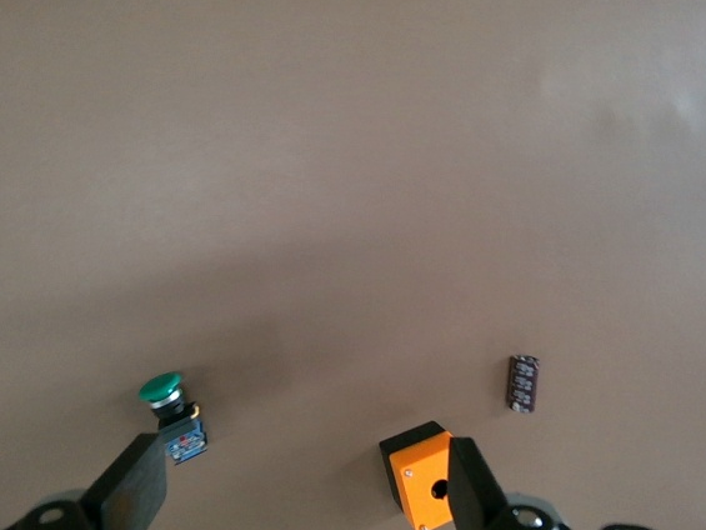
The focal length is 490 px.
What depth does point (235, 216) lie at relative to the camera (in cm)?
46.7

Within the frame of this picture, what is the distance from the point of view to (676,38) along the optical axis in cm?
60.4

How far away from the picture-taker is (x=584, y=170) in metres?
0.581

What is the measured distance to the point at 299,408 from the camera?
1.651 feet

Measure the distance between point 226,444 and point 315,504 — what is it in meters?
0.123

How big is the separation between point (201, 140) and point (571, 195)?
16.65 inches

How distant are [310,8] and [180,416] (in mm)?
410

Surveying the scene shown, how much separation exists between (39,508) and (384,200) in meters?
0.430

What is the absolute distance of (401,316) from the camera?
1.734 feet

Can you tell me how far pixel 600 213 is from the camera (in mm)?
594

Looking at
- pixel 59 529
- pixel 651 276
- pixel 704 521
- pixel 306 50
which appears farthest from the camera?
pixel 704 521

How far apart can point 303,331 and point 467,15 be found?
378 mm

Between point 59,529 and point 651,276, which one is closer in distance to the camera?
point 59,529

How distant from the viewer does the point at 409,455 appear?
0.497 m

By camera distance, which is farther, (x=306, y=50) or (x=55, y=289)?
(x=306, y=50)

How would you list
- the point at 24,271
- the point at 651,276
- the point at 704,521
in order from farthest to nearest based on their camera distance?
1. the point at 704,521
2. the point at 651,276
3. the point at 24,271

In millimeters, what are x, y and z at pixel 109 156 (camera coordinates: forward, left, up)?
(429, 219, 97)

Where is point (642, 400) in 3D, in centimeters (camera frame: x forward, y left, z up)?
(64.5, -38.7, -18.1)

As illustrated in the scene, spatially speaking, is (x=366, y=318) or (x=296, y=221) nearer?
(x=296, y=221)

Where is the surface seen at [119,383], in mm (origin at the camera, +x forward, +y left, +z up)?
(449, 221, -112)

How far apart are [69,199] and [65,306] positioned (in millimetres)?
97

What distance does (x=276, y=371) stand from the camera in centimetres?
49.3

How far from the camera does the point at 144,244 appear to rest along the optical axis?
1.457 ft
